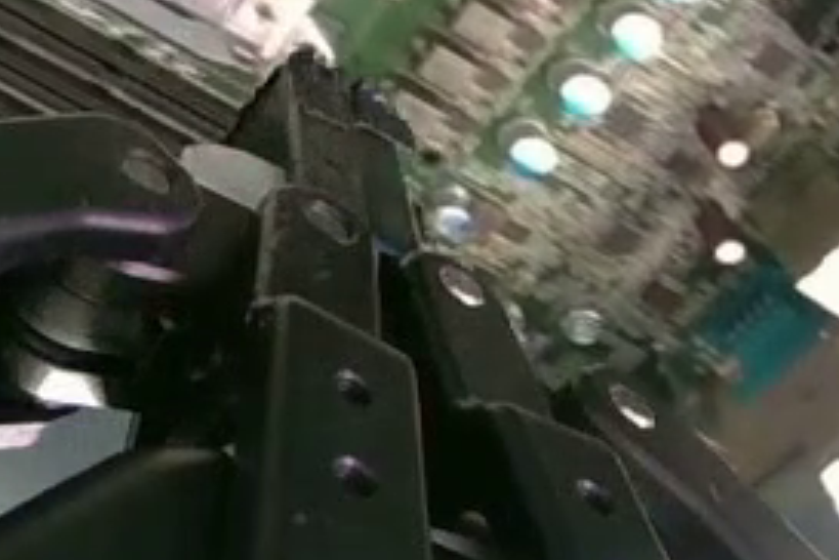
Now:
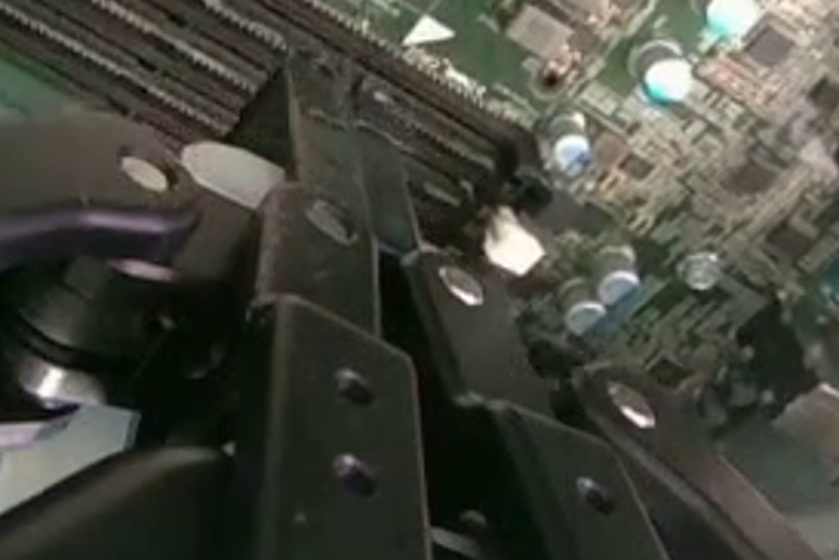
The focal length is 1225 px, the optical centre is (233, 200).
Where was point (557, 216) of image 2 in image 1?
hidden
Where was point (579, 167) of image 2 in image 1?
[462, 235]
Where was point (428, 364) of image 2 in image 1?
on the gripper
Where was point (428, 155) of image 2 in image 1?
hidden
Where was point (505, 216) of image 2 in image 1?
hidden
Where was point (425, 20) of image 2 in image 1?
hidden
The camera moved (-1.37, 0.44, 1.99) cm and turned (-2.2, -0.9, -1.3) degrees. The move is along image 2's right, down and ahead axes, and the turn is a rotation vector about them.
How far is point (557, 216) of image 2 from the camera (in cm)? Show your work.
Same point in image 1: hidden, so can't triangulate
Estimated depth ≈ 20.7 cm
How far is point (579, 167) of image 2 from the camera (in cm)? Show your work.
Same point in image 1: (462, 235)
Lens distortion: small
With the camera's turn undone = (462, 235) rotated by (2.2, 0.9, 1.3) degrees = (482, 193)
Shift in x = 482 − 579 = -97 px
Pixels from centre = 482 − 233 = 249 px
Depth = (focal length × move right − pixels from centre × move ahead) ÷ shift = (1225 × (-1.37) − 249 × 1.99) ÷ (-97) = (-1678.25 − 495.51) ÷ (-97) = -2173.76 ÷ (-97) = 22.4 cm
